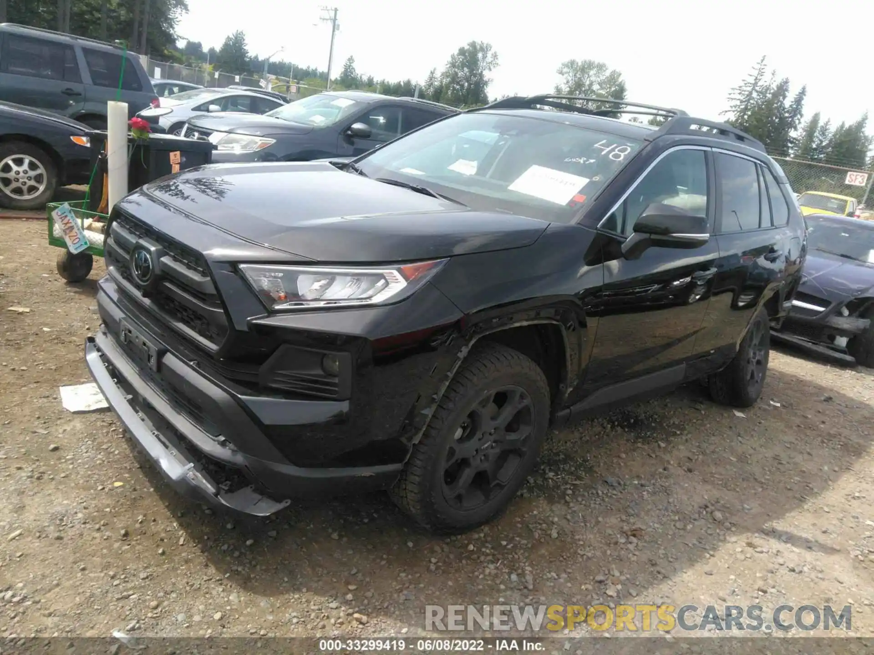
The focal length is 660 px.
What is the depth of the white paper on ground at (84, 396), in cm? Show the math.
Endpoints: (61, 401), (103, 395)
True size ≈ 22.0 cm
Size in the image = √((103 − 61)² + (401 − 395)²) = 42 px
Distance from the camera = focal length × true size / size in the image = 660 × 22.0 / 42 = 345.7 cm
